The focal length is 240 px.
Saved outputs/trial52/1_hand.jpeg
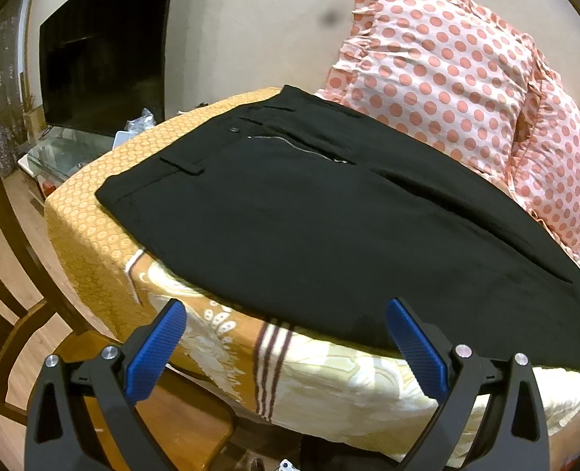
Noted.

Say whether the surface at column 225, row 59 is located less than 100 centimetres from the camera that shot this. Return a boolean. True
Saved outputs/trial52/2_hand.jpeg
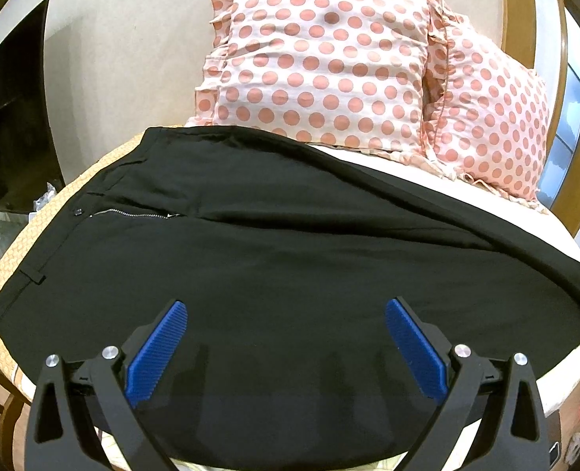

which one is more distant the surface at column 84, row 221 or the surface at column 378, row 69 The surface at column 378, row 69
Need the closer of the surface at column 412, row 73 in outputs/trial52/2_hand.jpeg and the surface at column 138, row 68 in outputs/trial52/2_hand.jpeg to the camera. The surface at column 412, row 73 in outputs/trial52/2_hand.jpeg
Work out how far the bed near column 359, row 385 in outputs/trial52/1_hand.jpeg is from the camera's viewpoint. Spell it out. Ten centimetres
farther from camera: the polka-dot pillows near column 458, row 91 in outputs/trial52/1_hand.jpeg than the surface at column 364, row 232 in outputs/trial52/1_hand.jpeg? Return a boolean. True
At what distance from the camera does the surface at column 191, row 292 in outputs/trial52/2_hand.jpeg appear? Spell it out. Fifteen centimetres
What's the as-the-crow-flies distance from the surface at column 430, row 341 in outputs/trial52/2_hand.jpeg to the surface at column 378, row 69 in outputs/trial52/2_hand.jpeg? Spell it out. Forty-three centimetres
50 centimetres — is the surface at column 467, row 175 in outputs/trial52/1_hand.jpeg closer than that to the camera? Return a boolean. True
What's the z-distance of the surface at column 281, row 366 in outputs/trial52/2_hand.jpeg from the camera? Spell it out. Twelve centimetres
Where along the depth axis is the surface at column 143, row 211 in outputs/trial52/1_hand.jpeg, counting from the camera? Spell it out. Fourteen centimetres
